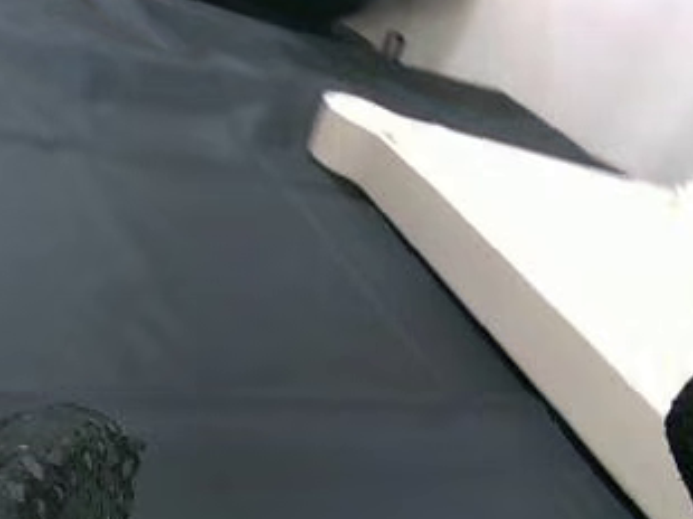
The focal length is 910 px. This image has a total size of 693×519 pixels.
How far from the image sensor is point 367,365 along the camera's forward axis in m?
0.356

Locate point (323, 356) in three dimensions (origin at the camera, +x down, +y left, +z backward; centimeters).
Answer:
(3.8, 0.9, -34.7)

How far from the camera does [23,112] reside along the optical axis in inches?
17.61

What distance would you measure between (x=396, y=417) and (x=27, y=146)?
21.5 centimetres

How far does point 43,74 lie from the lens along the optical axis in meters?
0.507

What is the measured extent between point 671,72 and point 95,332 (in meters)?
0.696

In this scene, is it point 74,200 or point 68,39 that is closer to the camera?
point 74,200

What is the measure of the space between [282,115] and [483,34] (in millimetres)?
496

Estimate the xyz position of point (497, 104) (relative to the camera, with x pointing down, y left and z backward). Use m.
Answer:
(-0.156, -0.153, -0.932)

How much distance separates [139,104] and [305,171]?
0.102 m

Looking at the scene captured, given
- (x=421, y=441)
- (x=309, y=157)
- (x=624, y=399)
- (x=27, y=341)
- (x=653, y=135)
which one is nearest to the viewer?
(x=27, y=341)

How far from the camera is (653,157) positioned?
85.2 centimetres

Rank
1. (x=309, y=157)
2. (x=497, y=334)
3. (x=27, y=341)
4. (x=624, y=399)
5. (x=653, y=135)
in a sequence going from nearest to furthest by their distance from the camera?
(x=27, y=341) < (x=624, y=399) < (x=497, y=334) < (x=309, y=157) < (x=653, y=135)

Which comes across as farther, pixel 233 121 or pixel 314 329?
pixel 233 121

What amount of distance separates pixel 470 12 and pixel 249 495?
89.9cm

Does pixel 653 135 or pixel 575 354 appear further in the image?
pixel 653 135

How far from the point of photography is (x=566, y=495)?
324 millimetres

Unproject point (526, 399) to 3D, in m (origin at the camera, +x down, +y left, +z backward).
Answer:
(0.061, -0.078, -0.386)

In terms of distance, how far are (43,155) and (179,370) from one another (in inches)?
6.33

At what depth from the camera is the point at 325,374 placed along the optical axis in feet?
1.100

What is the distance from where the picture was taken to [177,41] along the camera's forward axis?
2.222 ft

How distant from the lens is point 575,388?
0.384 m

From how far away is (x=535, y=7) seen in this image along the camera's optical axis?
0.990 m
